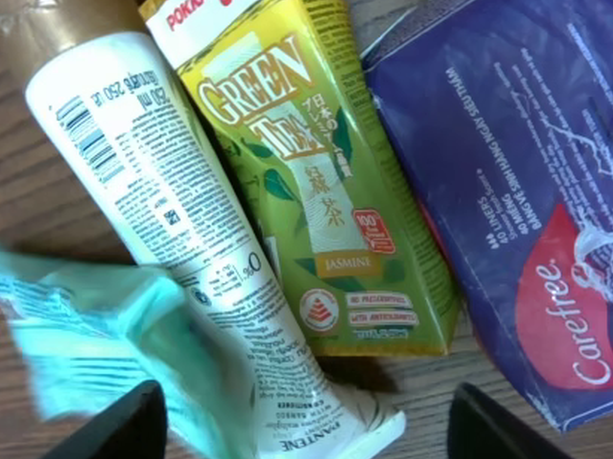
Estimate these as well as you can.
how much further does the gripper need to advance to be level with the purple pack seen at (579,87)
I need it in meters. 0.053 m
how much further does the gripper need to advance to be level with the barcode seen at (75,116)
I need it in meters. 0.075 m
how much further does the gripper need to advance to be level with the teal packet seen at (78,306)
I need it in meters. 0.064 m
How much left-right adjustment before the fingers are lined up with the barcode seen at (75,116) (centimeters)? Left 7.0 cm
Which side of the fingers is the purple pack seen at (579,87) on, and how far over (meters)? Right 0.068 m
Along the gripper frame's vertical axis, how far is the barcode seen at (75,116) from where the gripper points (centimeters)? Up 4.2 cm
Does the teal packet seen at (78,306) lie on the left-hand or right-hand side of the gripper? Left
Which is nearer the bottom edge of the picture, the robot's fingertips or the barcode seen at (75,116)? The robot's fingertips
